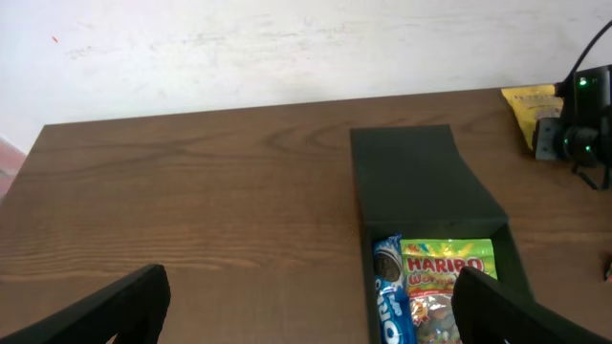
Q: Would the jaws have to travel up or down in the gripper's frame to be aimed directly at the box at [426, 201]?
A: The gripper should go down.
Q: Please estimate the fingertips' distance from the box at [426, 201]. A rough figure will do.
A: 42 centimetres away.
